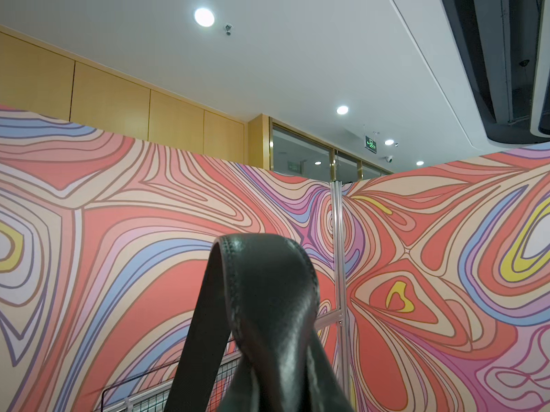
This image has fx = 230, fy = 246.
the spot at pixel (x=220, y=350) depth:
123 mm.
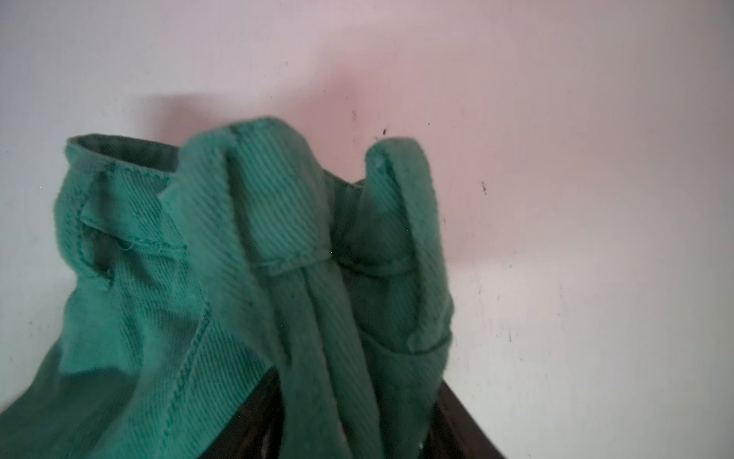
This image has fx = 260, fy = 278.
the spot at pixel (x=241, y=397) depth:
99 mm.
